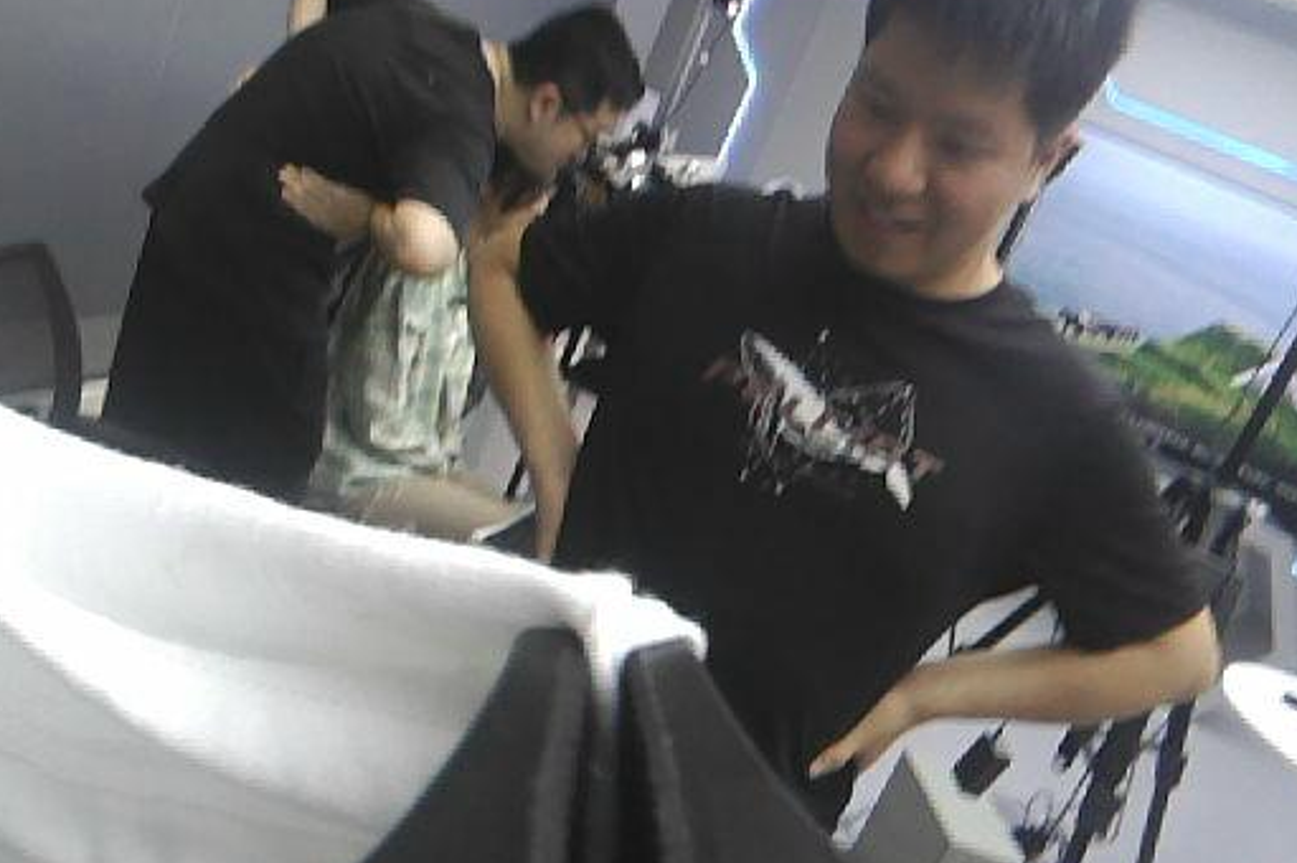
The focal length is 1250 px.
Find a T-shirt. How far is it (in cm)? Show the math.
Position in the image: (831, 458)
Opposite edges: (608, 565), (1041, 320)
Apparent span = sqrt((1041 - 608)**2 + (565 - 320)**2) = 498 px
True span ~ 39.4 cm
Distance from the camera = focal length * true span / apparent span = 1250 * 39.4 / 498 = 98.9 cm
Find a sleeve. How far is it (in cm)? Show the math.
Position in the image: (1118, 574)
Opposite edges: (1033, 568), (1160, 504)
Apparent span = sqrt((1160 - 1033)**2 + (568 - 504)**2) = 142 px
True span ~ 10.4 cm
Distance from the camera = focal length * true span / apparent span = 1250 * 10.4 / 142 = 91.5 cm
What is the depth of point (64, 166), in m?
2.923
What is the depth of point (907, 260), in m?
0.860
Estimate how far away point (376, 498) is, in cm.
235.2
